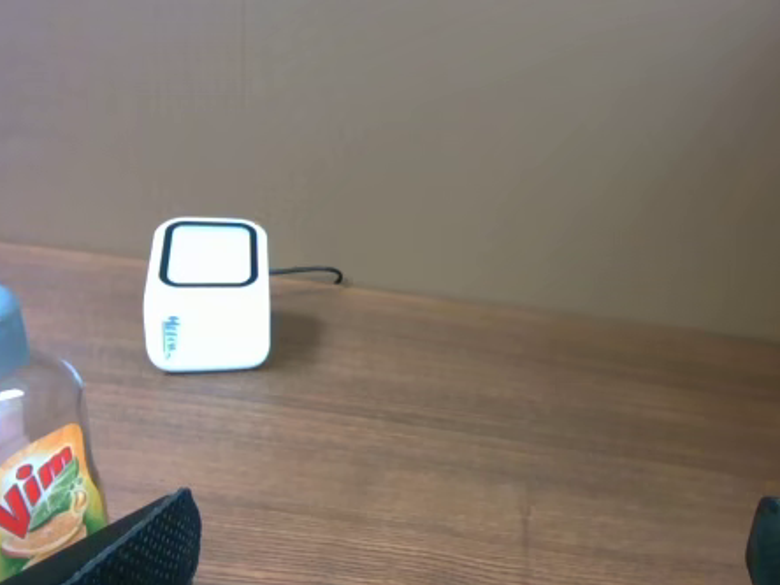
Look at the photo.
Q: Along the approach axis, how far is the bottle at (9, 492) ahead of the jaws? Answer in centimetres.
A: ~8.2 centimetres
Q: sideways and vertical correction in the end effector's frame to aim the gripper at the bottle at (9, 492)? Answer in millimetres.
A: left: 164 millimetres, then down: 69 millimetres
